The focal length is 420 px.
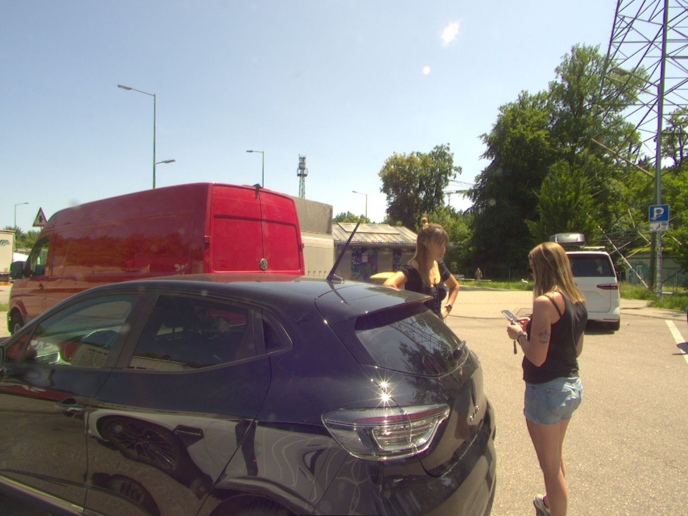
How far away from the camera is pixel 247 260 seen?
5.29 m

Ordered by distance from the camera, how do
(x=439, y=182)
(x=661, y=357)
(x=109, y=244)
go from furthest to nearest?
1. (x=439, y=182)
2. (x=661, y=357)
3. (x=109, y=244)

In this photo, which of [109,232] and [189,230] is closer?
[189,230]

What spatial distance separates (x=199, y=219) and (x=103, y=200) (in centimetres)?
244

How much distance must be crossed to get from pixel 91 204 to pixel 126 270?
5.52 feet

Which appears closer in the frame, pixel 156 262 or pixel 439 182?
pixel 156 262

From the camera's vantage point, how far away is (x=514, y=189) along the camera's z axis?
53593 mm

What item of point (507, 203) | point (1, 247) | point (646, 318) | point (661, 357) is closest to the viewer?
point (661, 357)

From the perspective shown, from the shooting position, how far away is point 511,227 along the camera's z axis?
52.2 m

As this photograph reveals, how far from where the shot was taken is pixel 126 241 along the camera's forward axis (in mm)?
5773

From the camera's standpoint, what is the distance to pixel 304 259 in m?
6.24

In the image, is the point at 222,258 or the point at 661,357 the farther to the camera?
the point at 661,357

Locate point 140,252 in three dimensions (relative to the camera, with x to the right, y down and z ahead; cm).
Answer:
(-270, -7, 554)

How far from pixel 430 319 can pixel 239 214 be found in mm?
3134

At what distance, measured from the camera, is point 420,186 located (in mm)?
66114

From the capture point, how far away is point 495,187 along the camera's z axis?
49.1 meters

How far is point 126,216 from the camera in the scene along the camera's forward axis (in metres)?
5.86

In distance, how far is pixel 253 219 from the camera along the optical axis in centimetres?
543

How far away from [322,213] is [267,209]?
3.68 meters

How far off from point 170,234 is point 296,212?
1778 mm

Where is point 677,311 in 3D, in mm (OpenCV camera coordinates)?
(11437, 1766, 14757)

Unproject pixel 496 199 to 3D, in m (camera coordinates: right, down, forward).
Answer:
(20.62, -7.62, 58.03)

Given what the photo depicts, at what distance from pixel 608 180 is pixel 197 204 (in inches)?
2247
